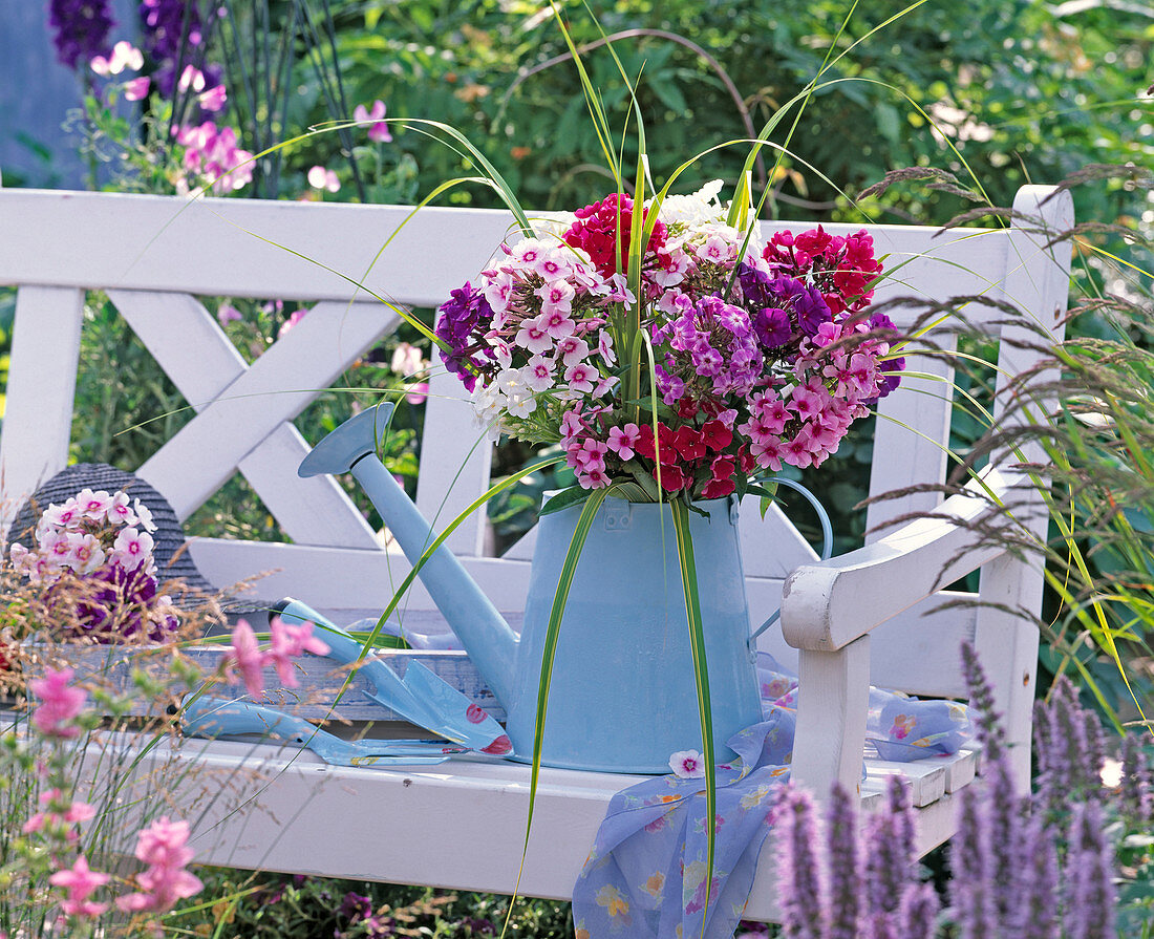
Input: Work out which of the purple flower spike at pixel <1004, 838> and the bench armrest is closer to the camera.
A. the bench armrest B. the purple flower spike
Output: B
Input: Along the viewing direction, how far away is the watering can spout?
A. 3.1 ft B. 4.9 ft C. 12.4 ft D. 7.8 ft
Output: B
